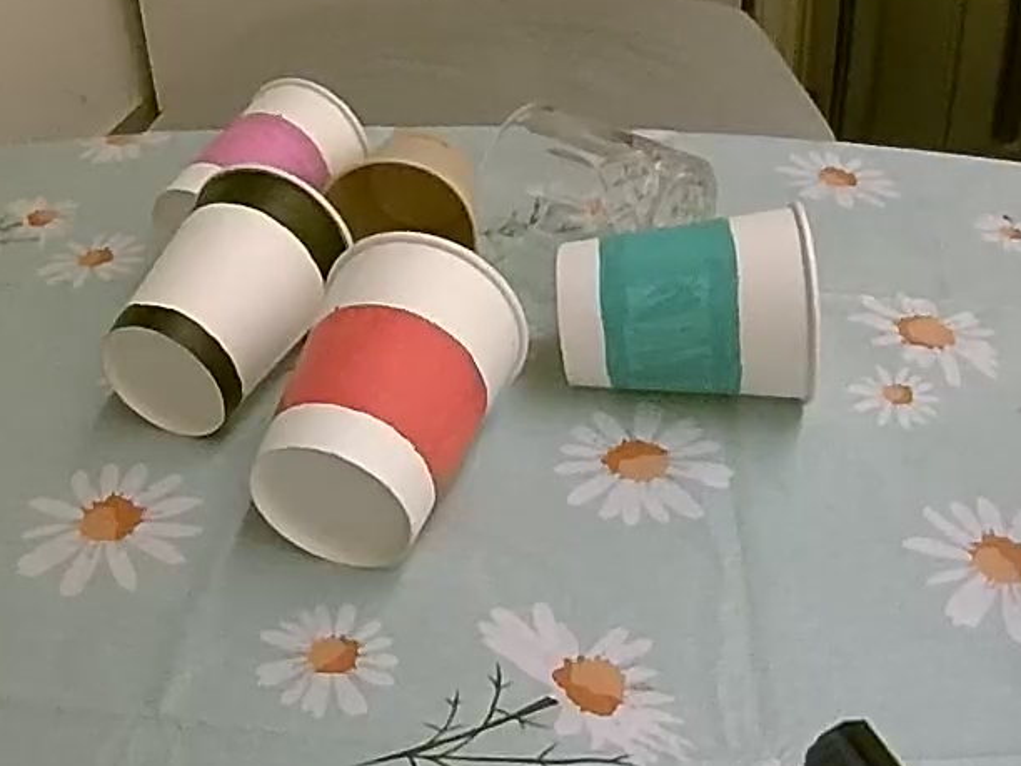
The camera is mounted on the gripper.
> If the photo is revealed on screen with an upward wipe, which of the pink-banded cup at (274,137) or the teal-banded cup at (691,326) shows up first?
the teal-banded cup
> Suppose the wrist-camera picture is spun 180 degrees. Of the pink-banded cup at (274,137) or the black-banded cup at (224,312), which ends up closer to the image's top?
the black-banded cup
> In a Cartesian frame with y pointing up over the image, would subtracting the y of the brown cup at (407,192) from the y of the red-banded cup at (382,404) give a positive or negative number?
negative
> If the brown cup at (407,192) and the teal-banded cup at (691,326) traded places, would the teal-banded cup at (691,326) then be on the right or left of the brown cup at (407,192) in the photo?
left
> Assuming x increases rightward, does the black-banded cup at (224,312) have a larger x-coordinate than the image's centre pixel?
no
